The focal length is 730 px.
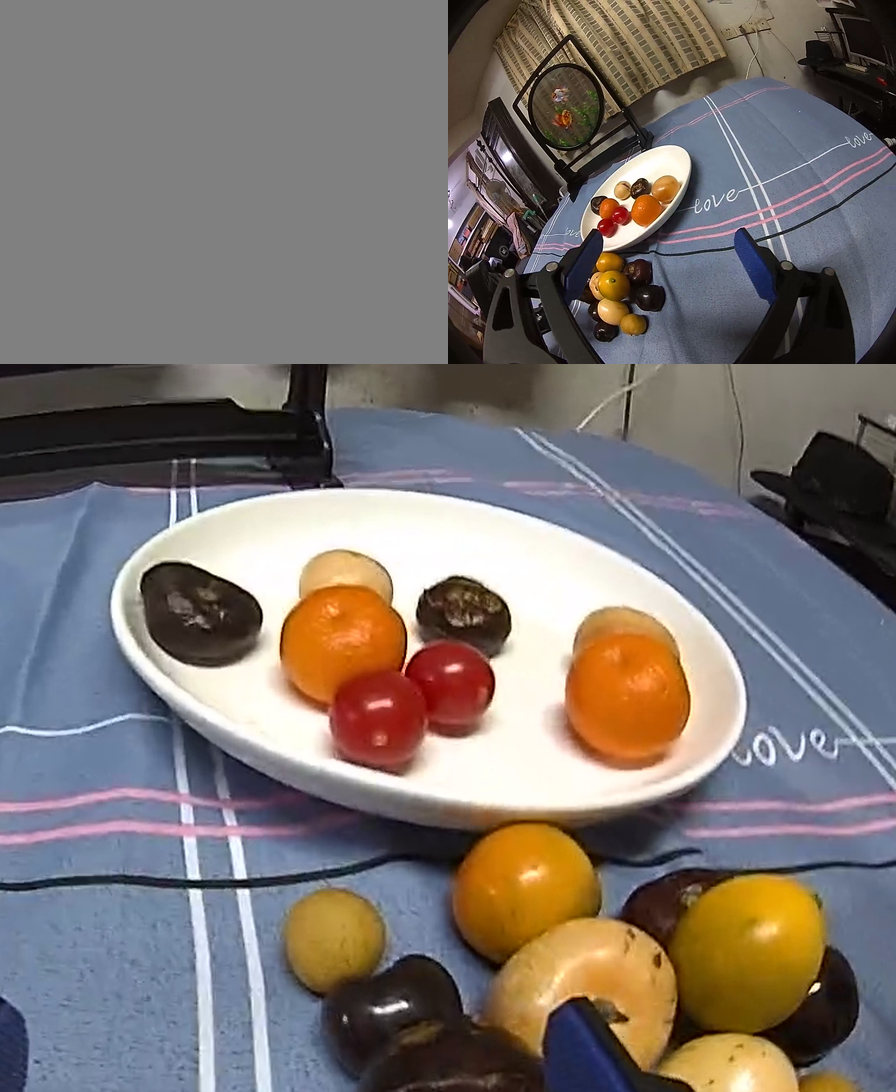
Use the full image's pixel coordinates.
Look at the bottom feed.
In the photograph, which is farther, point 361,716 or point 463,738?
point 463,738

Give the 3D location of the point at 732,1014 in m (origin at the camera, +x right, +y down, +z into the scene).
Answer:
(0.069, 0.063, 0.152)

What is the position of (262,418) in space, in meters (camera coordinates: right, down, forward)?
(-0.112, -0.208, 0.440)

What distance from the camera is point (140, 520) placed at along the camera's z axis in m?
0.393

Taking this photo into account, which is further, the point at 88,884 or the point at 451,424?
the point at 451,424

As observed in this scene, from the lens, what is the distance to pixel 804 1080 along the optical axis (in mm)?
157

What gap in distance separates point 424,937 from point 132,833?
9.1cm

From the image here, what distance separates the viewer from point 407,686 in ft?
0.754

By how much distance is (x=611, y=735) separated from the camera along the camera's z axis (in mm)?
253

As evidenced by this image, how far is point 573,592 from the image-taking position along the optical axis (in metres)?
0.365

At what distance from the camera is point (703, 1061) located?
14.3cm

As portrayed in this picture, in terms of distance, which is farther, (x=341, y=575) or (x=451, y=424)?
(x=451, y=424)

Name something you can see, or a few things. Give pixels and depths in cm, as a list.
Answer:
- white oval plate (531, 529): 38.4 cm

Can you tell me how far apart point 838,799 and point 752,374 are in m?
1.265

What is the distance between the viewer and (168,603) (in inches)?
9.99

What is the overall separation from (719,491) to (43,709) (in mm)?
603

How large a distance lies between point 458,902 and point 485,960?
1.8 centimetres

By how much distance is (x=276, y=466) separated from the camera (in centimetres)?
49.7
